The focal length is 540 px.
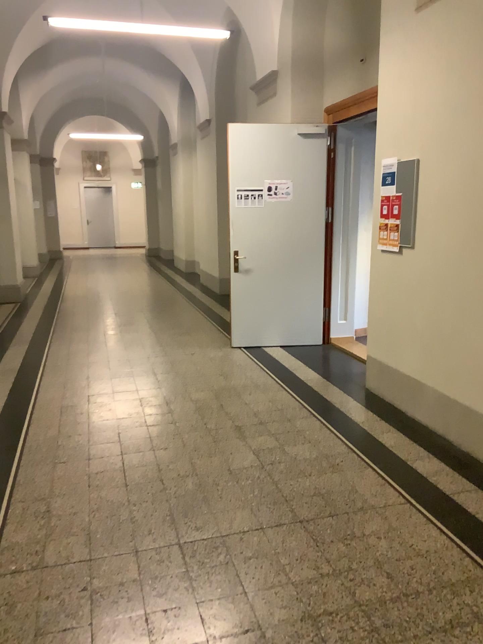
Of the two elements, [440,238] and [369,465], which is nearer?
[369,465]

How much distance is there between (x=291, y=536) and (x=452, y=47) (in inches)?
116

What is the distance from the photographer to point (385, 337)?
4.20m

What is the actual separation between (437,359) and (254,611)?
2.17 metres

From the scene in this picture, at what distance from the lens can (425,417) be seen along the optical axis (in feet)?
12.4

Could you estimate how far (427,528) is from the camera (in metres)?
2.57

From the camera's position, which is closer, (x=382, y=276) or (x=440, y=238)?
(x=440, y=238)

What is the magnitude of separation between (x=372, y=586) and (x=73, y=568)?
1.26 meters

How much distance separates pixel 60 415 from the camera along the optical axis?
158 inches

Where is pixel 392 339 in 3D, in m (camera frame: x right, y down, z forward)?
(1.17, 0.19, 4.12)

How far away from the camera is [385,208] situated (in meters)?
3.95

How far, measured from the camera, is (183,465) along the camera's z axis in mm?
3227

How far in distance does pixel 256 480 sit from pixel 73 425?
4.95 ft

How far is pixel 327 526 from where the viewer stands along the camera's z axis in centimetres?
260

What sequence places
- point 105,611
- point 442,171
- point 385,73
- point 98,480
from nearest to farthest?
point 105,611 < point 98,480 < point 442,171 < point 385,73

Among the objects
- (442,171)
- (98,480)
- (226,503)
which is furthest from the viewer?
(442,171)

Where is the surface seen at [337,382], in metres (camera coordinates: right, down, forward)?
(0.84, 0.59, 4.65)

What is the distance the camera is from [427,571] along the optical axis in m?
2.27

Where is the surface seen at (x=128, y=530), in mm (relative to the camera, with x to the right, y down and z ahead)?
(-539, 1038, 2574)

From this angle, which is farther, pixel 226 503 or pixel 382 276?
pixel 382 276

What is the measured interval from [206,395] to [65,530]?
1.98 metres

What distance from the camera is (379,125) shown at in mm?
4023

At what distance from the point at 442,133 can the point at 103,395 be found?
3.18 metres
